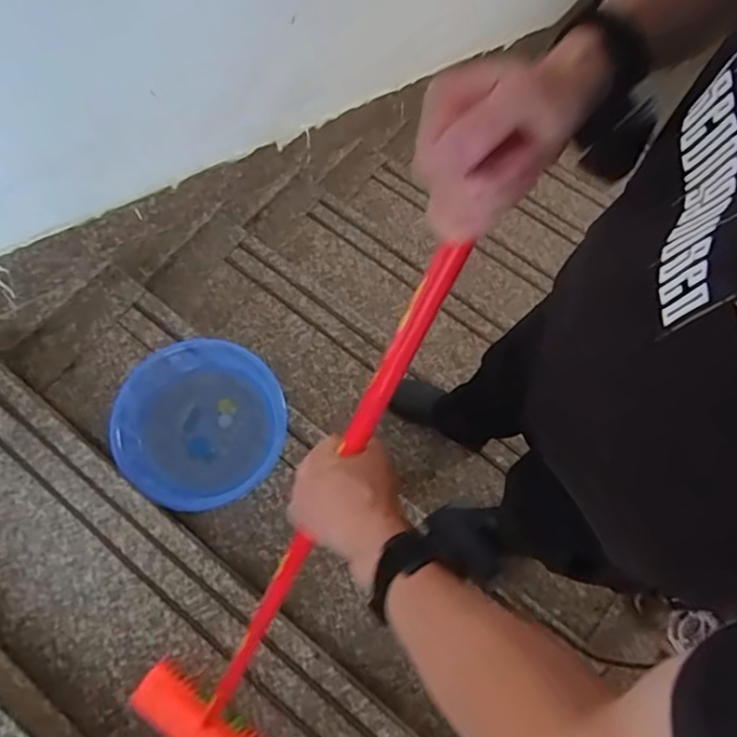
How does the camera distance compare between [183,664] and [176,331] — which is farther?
[176,331]

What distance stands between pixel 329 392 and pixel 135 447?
1.494ft

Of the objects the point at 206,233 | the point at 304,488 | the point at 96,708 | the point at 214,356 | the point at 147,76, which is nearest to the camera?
the point at 304,488

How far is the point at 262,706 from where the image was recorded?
943 millimetres

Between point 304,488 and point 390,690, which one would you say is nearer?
point 304,488

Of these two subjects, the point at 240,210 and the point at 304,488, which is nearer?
the point at 304,488

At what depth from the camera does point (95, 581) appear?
0.994 meters

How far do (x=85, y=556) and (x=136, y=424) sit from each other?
0.893 feet

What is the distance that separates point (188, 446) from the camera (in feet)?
3.779

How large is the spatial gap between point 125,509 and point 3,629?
0.254 meters

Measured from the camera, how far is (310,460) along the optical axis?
52.4cm

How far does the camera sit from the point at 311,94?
159.9cm

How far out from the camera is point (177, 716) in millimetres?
844

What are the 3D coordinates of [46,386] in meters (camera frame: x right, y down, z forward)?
(-0.651, 0.037, 1.224)

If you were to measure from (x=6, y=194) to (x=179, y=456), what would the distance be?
533 mm

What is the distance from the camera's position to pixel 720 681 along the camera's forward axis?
21.6 cm

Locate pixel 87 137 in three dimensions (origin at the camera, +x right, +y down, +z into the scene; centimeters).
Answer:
(-48.5, -40.0, 104.5)

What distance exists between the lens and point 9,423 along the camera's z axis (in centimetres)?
107.6

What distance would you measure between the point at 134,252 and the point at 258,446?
56.4 cm

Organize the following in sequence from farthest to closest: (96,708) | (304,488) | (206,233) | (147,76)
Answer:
(206,233)
(147,76)
(96,708)
(304,488)

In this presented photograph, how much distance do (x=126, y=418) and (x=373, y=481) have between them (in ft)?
2.676

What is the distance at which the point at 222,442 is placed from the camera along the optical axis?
1.171 meters

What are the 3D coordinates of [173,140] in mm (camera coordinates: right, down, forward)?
(-402, -471, 1245)
